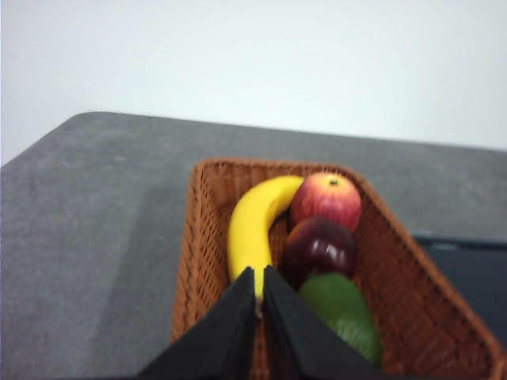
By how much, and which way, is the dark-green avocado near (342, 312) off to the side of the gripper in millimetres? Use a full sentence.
I need to move sideways to line up with the dark-green avocado near (342, 312), and the move is 50 mm right.

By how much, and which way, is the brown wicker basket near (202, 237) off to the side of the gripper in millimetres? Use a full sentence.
I need to move sideways to line up with the brown wicker basket near (202, 237), and the move is 46 mm left.

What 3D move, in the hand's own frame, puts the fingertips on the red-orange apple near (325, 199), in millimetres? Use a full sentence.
Measured from the fingertips in gripper coordinates, the red-orange apple near (325, 199) lies 61 mm right, 56 mm down and 209 mm forward.

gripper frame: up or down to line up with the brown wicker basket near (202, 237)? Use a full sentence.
For pointing at the brown wicker basket near (202, 237), the required vertical shift in the gripper frame is down.

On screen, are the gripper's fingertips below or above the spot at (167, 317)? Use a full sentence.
The gripper's fingertips appear above the spot at (167, 317) in the camera image.

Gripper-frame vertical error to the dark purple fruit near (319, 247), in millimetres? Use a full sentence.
The gripper's vertical error to the dark purple fruit near (319, 247), expressed in its own frame, is 73 mm down.

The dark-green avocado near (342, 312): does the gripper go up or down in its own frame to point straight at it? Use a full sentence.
To aim directly at the dark-green avocado near (342, 312), the end effector must shift, in its own frame, down.

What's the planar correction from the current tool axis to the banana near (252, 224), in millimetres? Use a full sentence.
In the gripper frame, pointing the fingers straight at the banana near (252, 224) calls for a shift of 8 mm left and 70 mm down.

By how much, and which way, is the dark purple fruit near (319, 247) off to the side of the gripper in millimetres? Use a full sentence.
I need to move sideways to line up with the dark purple fruit near (319, 247), and the move is 47 mm right.

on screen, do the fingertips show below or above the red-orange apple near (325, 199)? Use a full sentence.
In the 2D image, the fingertips are below the red-orange apple near (325, 199).

